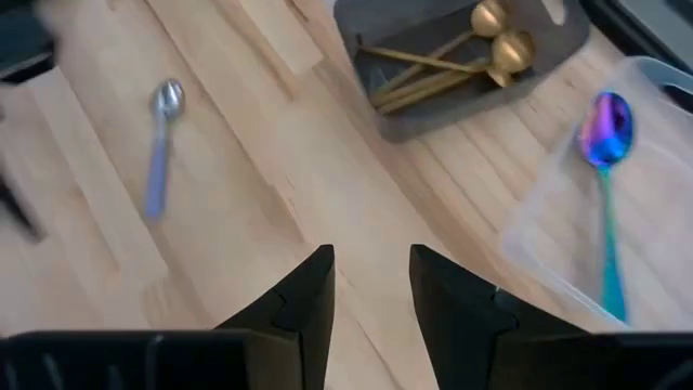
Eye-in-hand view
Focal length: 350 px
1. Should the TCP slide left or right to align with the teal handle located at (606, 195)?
right
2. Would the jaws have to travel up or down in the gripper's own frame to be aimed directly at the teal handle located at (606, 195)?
down
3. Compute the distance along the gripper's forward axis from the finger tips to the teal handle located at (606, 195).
22.1 cm
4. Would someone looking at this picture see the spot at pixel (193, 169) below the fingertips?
no
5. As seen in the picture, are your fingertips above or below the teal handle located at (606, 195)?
below
